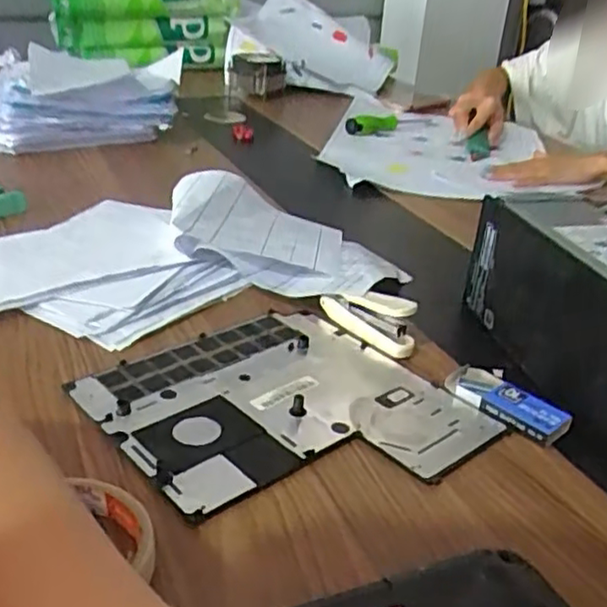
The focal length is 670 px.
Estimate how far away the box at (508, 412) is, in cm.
45.5
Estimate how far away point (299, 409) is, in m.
0.449
